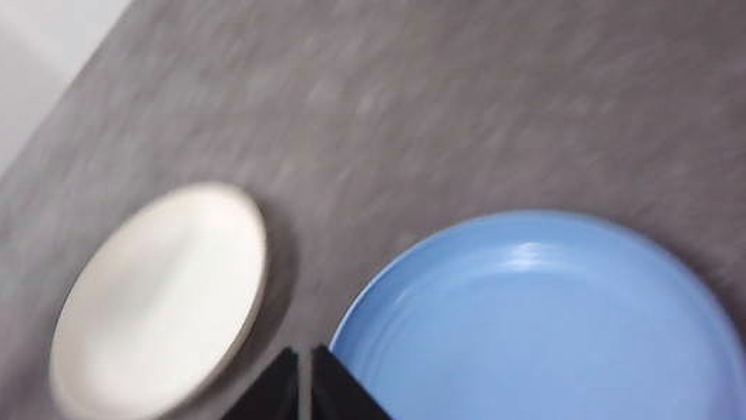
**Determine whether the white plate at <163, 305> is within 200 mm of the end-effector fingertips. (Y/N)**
N

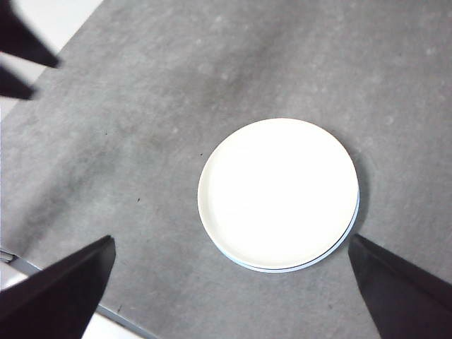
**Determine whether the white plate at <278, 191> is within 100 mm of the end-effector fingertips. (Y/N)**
N

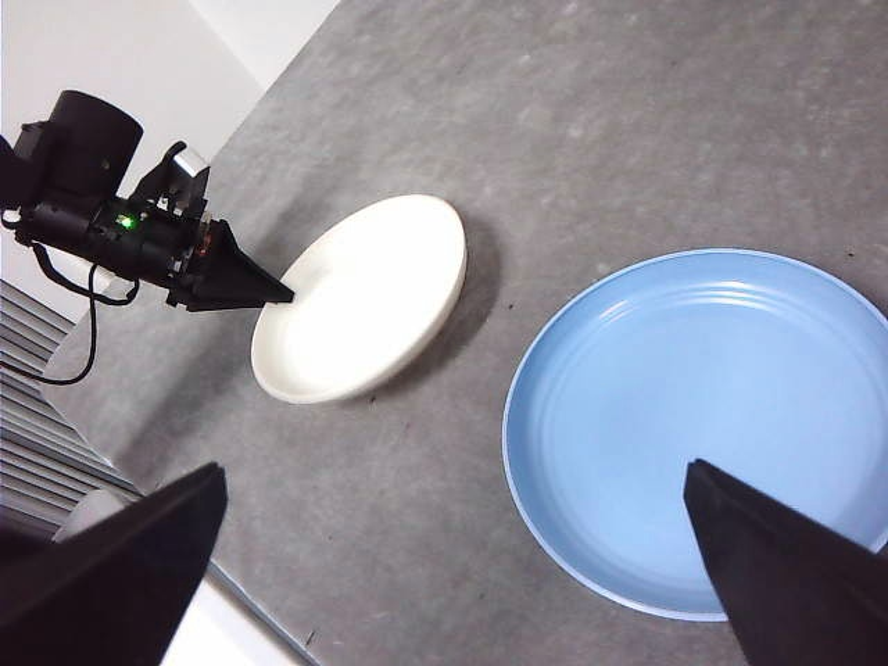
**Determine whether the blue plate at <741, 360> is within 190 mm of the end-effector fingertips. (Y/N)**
N

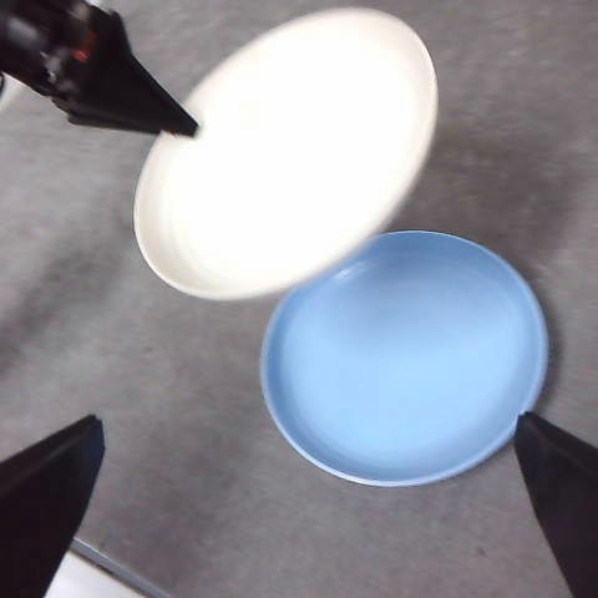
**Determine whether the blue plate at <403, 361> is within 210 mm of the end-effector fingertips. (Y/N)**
N

